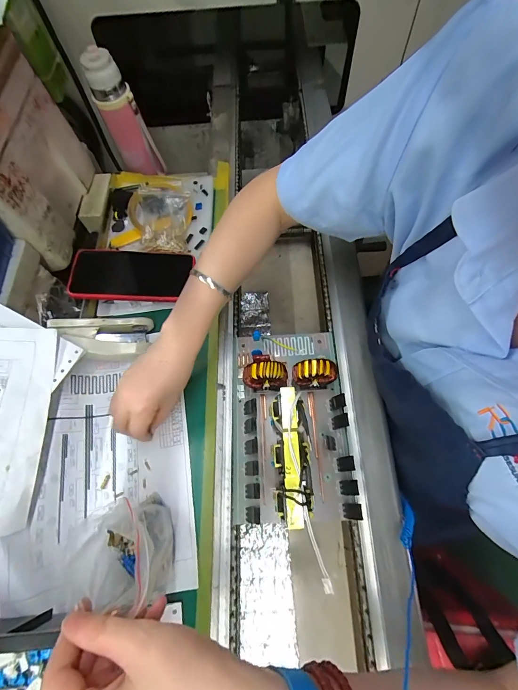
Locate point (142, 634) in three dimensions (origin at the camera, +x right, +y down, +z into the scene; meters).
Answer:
(-0.065, 0.163, 0.182)

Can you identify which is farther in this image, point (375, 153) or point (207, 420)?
point (207, 420)

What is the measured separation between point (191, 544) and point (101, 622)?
149 millimetres

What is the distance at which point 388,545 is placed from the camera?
0.327m

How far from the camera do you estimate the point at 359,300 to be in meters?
0.445

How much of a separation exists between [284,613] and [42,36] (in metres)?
0.881

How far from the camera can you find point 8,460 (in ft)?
1.055

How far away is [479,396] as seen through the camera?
22.8 centimetres

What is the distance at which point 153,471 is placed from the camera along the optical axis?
37.3 cm

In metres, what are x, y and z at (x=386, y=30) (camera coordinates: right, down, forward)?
(0.236, -0.580, 0.599)

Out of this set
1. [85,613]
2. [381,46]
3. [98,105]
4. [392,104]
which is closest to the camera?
[85,613]

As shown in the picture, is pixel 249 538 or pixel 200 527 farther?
pixel 249 538

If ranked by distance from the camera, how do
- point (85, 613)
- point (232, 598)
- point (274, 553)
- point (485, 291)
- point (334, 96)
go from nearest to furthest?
1. point (485, 291)
2. point (85, 613)
3. point (232, 598)
4. point (274, 553)
5. point (334, 96)

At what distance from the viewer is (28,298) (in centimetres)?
46.6

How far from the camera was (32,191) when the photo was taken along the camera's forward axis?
46.5 centimetres

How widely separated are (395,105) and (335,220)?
0.337 ft

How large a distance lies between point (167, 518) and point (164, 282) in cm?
43.4

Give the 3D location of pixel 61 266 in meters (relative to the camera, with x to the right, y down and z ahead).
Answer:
(-0.331, -0.132, 0.545)

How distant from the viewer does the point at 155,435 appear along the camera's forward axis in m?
0.387

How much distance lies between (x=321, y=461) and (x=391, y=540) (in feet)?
0.328

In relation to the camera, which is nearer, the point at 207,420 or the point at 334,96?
the point at 207,420

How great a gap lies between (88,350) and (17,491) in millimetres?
157

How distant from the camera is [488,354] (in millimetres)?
197
